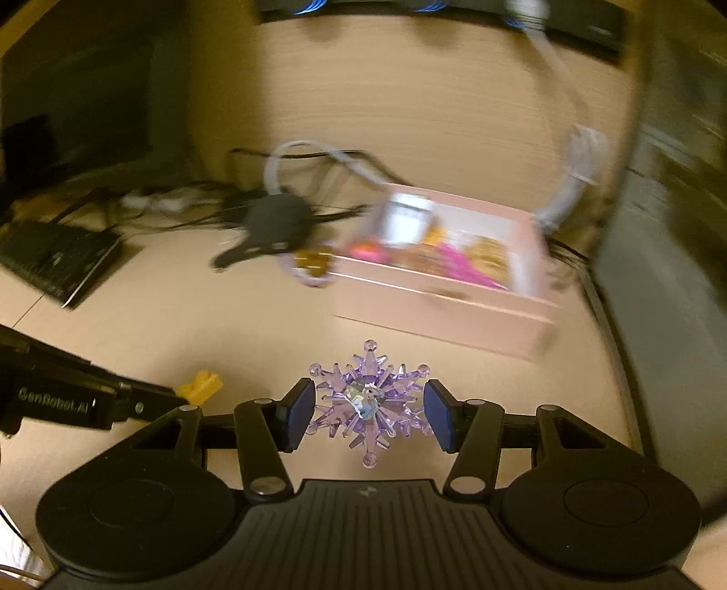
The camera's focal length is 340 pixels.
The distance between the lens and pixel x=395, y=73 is 36 centimetres.
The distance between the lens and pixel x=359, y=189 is 49 centimetres.
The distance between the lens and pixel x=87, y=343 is 29 centimetres.
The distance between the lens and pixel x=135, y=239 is 46 centimetres.
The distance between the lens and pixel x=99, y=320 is 32 centimetres.
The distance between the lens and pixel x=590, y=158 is 31 centimetres.
